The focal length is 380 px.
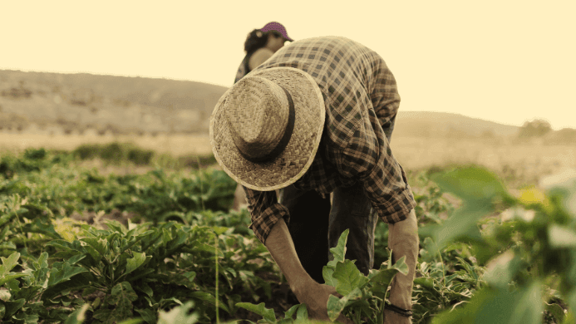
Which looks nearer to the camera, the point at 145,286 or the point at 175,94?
the point at 145,286

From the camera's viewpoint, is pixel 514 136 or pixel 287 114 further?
pixel 514 136

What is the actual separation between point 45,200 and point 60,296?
2.12 meters

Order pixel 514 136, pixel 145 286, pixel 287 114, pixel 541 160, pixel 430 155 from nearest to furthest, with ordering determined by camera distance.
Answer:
1. pixel 287 114
2. pixel 145 286
3. pixel 541 160
4. pixel 430 155
5. pixel 514 136

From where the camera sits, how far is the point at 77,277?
1739 mm

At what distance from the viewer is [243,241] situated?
267 centimetres

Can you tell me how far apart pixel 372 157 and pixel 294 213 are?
1.01 m

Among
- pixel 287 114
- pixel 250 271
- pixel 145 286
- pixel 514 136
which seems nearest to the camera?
pixel 287 114

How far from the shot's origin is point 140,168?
1238 centimetres

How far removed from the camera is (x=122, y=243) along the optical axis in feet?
5.95

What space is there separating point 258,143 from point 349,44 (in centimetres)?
82

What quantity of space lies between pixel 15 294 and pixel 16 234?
106 cm

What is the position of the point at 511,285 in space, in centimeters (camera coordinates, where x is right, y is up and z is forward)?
(59, -32, 101)

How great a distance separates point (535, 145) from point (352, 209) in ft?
50.5

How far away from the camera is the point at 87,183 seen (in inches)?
204

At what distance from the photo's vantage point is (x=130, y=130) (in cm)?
3486

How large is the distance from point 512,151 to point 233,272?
1289cm

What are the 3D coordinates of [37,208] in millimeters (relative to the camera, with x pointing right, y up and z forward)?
(-1878, -346, 2762)

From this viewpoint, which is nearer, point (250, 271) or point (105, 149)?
point (250, 271)

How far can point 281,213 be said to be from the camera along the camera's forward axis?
175 cm

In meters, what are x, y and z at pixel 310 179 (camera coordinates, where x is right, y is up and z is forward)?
(0.11, -0.09, 1.93)

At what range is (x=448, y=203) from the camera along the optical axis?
3.54 metres

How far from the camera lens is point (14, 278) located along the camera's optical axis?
59.7 inches
